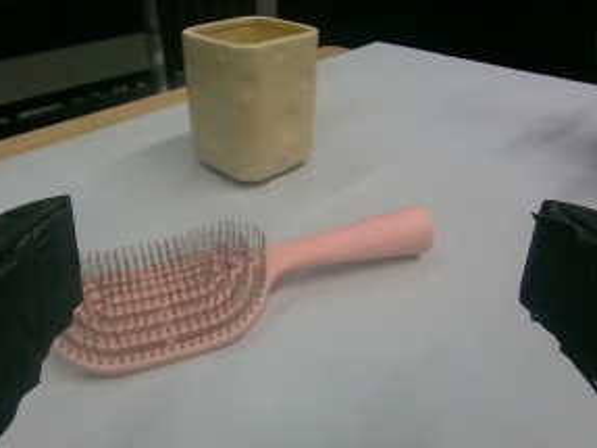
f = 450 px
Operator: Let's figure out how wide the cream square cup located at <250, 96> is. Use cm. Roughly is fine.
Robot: 10 centimeters
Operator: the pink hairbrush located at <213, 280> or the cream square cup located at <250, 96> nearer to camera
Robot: the pink hairbrush
